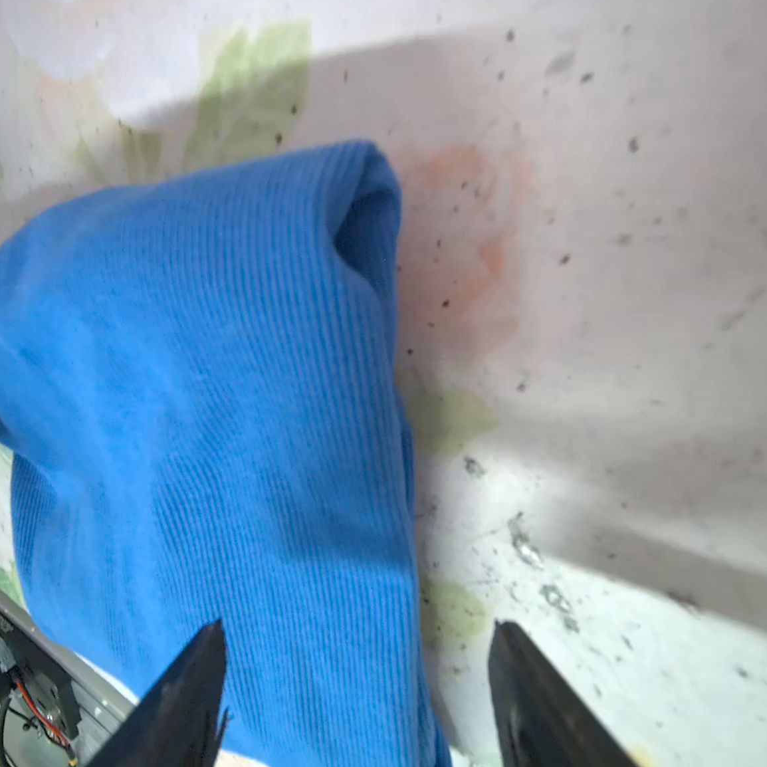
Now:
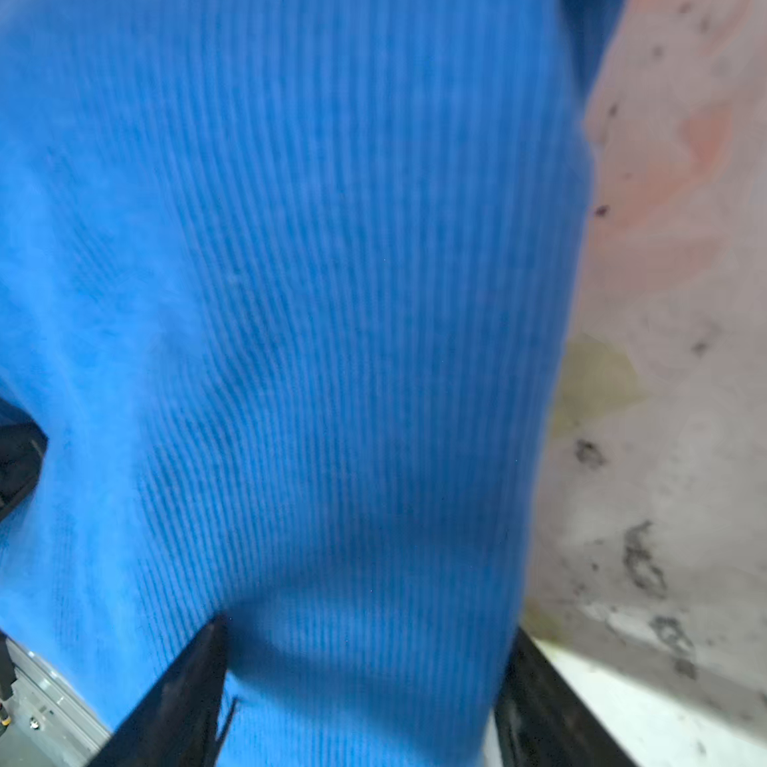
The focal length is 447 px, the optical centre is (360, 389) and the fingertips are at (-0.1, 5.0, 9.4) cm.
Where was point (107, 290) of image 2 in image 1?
[128, 386]
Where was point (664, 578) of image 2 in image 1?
[540, 554]
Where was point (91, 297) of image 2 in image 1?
[118, 391]
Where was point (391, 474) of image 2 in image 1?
[313, 489]
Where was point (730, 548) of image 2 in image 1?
[574, 526]
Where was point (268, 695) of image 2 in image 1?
[261, 672]
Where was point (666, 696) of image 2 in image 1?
[564, 650]
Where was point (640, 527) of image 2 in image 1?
[516, 517]
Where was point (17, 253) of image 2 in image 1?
[68, 365]
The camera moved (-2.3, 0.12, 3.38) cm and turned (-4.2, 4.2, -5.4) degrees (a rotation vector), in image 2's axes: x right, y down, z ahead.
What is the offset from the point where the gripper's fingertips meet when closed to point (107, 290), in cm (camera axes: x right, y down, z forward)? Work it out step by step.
Match in image 1: (128, 386)
Lens distortion: small, but non-square pixels can throw off triangulation
Depth by eye ≈ 7.5 cm
Right of the camera = (x − centre x) × depth / focal length = (107 − 360) × 7.5 / 447 = -4.2 cm
Down from the camera = (y − centre y) × depth / focal length = (290 − 389) × 7.5 / 447 = -1.7 cm
Offset = (right, down, depth) − fingertips = (-4.2, -1.7, 7.5) − (-0.1, 5.0, 9.4) = (-4.1, -6.7, -1.9) cm
Between the fingers? no
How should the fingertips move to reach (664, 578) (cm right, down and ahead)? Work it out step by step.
Match in image 1: (540, 554)
Lens distortion: small
With the camera's turn undone = (540, 554) rotated by (4.2, -4.2, 5.4) degrees = (485, 528)
Parallax in x = 485 − 664 = -179 px
Pixels from centre = 485 − 360 = 125 px
Depth = (focal length × move right − pixels from centre × move ahead) / parallax = (447 × (-2.3) − 125 × 3.38) / (-179) = (-1028.1 − 422.5) / (-179) = -1450.6 / (-179) = 8.1 cm
Right of the camera ≈ 5.5 cm
Down from the camera ≈ 3.2 cm
Offset = (right, down, depth) − fingertips = (5.5, 3.2, 8.1) − (-0.1, 5.0, 9.4) = (5.6, -1.8, -1.3) cm
Between the fingers? no
